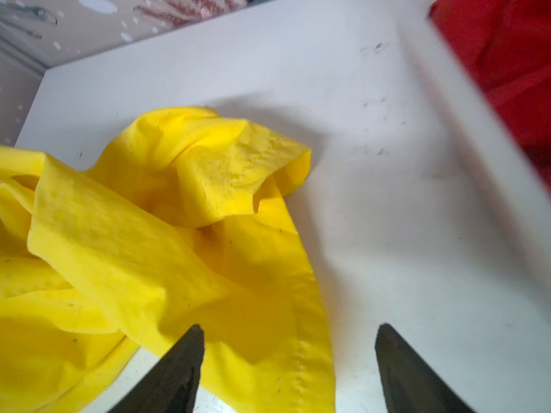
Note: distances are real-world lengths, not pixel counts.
Input: Between the spot at <146, 363> and the spot at <139, 266>, what's the distance?
Output: 17.3cm.
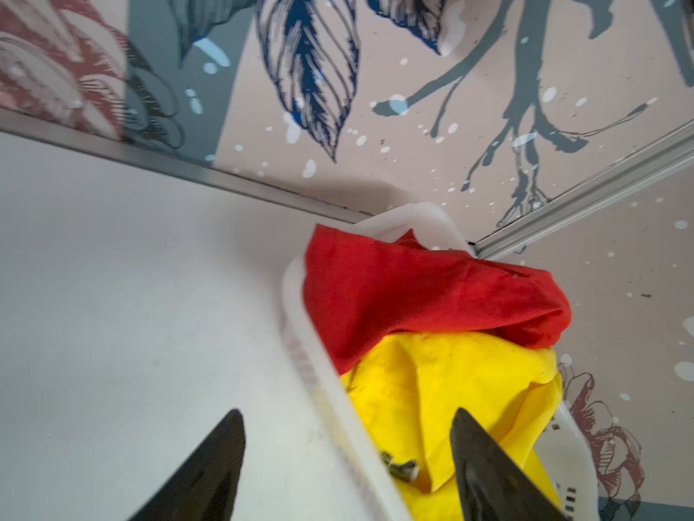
Input: Between the spot at <100, 460> and the spot at <581, 62>, what's the distance?
Output: 54.6cm.
